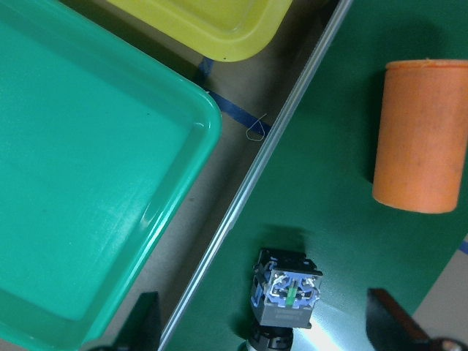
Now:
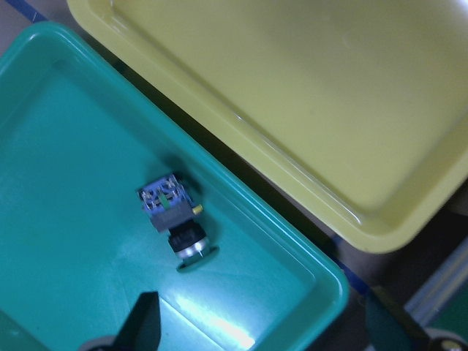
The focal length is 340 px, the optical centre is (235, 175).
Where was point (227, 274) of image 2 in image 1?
[92, 132]
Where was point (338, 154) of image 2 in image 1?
out of view
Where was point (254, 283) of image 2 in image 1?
[125, 136]
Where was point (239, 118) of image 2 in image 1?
out of view
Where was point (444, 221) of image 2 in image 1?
[323, 23]
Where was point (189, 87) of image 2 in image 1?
out of view
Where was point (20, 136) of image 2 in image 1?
out of view
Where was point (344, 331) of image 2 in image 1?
[239, 172]
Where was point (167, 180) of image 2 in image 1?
out of view
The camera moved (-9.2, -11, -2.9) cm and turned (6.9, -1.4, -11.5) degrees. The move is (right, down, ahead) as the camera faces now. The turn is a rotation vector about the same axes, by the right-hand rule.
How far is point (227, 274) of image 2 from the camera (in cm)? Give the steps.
In image 1: (92, 132)
Lens distortion: small
Without the rotation = (92, 132) rotated by (-6.9, 1.4, 11.5) degrees = (110, 147)
Disparity in y = 147 - 274 = -127 px
Pixels from centre = 147 - 175 = -28 px
Depth = (focal length * move down - pixels from centre * move ahead) / disparity = (340 * (-11) - (-28) * (-2.9)) / (-127) = (-3740 - 81.2) / (-127) = -3821.2 / (-127) = 30.1 cm
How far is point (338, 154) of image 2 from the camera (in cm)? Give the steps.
In image 1: out of view, so can't triangulate
Depth by eye ~ 28.9 cm
